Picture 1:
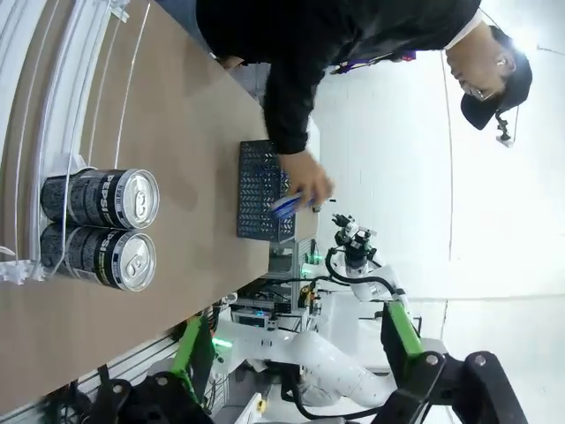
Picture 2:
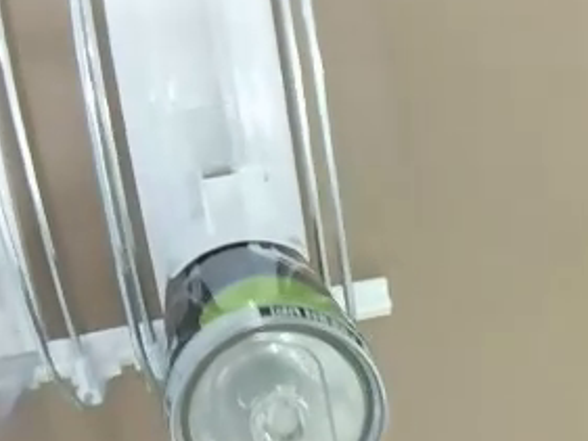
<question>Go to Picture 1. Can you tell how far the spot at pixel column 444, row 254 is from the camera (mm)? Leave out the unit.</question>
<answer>3888</answer>
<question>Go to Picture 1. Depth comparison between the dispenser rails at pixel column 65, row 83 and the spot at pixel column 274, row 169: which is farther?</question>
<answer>spot at pixel column 274, row 169</answer>
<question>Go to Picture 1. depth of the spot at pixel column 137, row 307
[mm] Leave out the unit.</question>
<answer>482</answer>
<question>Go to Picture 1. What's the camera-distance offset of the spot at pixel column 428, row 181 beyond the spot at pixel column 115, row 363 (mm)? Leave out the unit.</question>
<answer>3335</answer>
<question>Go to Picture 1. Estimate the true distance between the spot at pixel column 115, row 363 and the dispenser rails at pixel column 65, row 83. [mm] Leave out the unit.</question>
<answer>561</answer>
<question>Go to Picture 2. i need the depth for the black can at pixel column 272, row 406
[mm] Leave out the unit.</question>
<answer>179</answer>
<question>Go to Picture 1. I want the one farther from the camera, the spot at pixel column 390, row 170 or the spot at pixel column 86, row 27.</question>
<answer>spot at pixel column 390, row 170</answer>
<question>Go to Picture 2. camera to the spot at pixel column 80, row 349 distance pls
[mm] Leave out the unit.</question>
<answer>313</answer>
